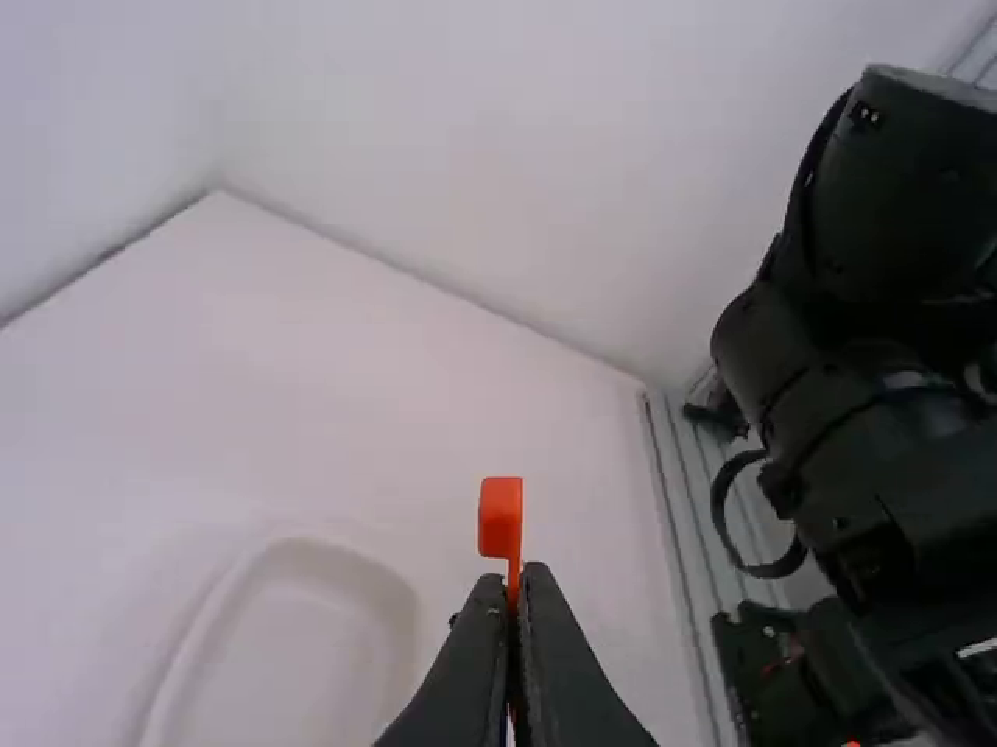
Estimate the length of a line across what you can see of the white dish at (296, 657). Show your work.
Real span ≈ 15.2 cm
Opposite edges: (184, 641), (415, 641)
Apparent span = 415 - 184 = 231 px
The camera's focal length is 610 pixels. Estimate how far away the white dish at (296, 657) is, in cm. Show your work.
Depth = focal length · real span / apparent span = 610 · 15.2 / 231 = 40.1 cm
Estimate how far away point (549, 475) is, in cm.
68.6
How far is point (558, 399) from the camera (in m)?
0.818
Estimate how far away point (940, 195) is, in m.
0.170
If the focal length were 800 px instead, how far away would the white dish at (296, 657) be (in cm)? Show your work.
Depth = focal length · real span / apparent span = 800 · 15.2 / 231 = 52.6 cm
